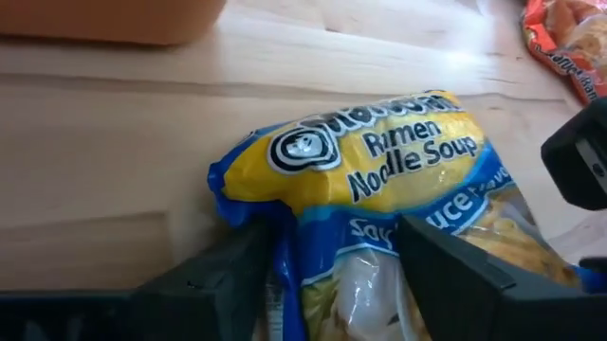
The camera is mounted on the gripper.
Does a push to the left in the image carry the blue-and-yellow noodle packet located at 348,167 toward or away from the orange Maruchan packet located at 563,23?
away from

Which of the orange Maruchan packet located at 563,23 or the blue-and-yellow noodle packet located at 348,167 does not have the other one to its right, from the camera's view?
the orange Maruchan packet

